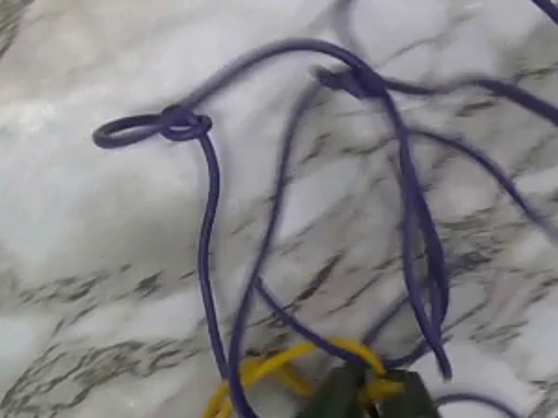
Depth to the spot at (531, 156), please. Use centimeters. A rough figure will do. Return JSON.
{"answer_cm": 14}
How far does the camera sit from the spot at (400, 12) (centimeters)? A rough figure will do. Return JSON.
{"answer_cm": 14}
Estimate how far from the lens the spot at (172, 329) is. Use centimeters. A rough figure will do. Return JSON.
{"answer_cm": 15}
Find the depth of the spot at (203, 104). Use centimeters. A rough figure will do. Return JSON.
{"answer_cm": 14}
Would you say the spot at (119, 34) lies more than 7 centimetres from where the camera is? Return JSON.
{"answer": true}
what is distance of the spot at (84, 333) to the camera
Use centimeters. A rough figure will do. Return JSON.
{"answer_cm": 15}
